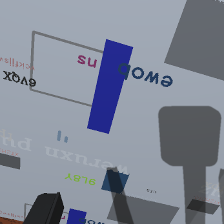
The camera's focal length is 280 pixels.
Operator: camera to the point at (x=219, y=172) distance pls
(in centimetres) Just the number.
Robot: 17.8
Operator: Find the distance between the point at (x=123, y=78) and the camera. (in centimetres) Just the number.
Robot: 14.7
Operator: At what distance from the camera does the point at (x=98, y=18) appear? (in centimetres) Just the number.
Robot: 13.0
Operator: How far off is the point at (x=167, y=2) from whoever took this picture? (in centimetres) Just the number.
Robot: 12.0
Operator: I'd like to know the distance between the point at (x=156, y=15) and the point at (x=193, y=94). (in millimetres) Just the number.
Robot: 47
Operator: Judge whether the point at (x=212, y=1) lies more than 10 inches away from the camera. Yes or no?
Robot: No.
